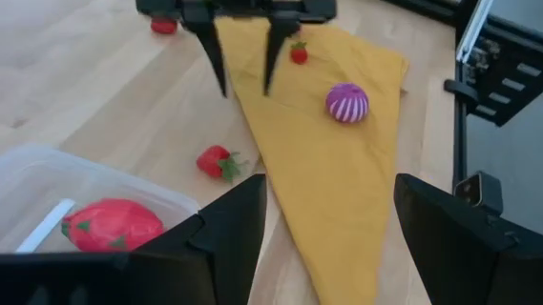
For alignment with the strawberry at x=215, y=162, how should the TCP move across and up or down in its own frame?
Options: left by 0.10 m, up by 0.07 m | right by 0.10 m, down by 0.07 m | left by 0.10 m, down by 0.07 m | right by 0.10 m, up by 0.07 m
left by 0.10 m, down by 0.07 m
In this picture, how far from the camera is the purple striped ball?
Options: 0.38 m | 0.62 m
0.38 m
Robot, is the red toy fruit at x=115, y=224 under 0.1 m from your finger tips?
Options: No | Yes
No
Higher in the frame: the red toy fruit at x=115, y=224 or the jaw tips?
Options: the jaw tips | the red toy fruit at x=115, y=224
the jaw tips
